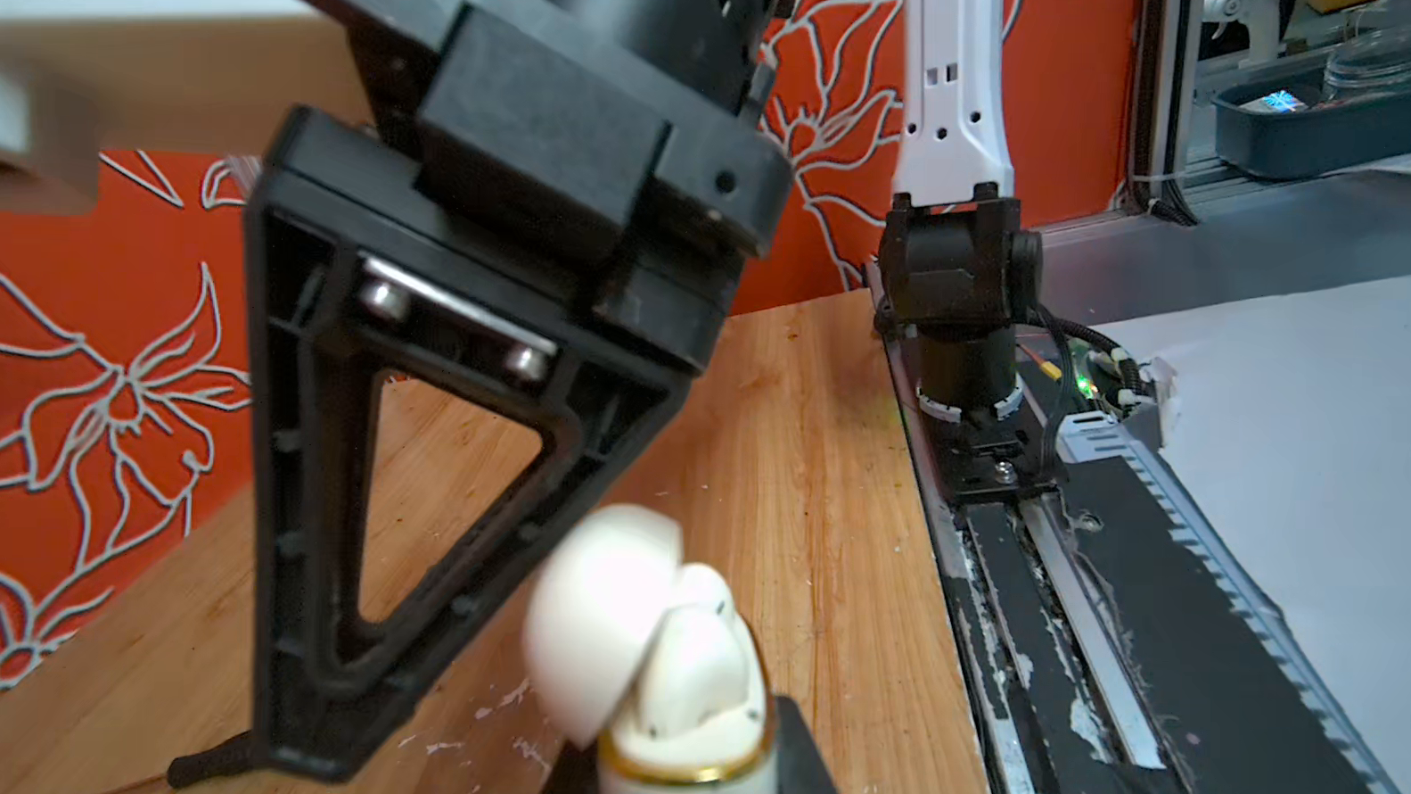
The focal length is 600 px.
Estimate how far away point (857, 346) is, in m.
0.556
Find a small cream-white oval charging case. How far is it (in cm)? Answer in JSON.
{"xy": [642, 650], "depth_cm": 7.2}
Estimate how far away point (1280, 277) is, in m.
0.466
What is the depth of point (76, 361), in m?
0.582
